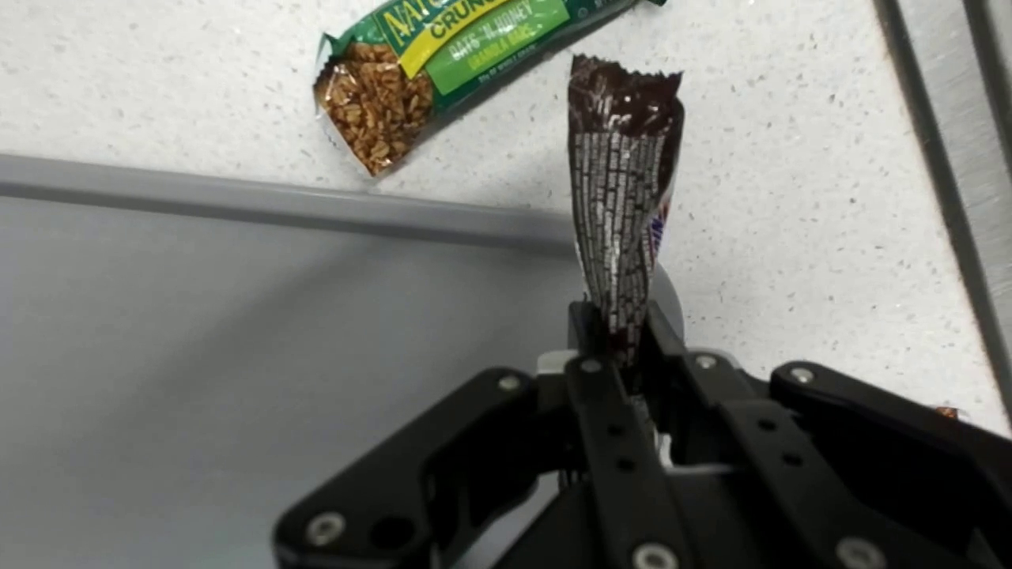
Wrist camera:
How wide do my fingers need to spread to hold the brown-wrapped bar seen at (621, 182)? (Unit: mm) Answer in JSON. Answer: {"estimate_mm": 23}
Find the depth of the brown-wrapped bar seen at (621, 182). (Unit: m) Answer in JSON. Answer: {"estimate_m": 0.137}
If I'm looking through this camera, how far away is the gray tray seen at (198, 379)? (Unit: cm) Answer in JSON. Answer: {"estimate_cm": 27.1}
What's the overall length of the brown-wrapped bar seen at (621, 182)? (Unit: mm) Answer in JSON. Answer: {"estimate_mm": 73}
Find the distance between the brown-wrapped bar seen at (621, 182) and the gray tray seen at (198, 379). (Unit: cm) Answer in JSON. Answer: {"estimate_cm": 23.0}
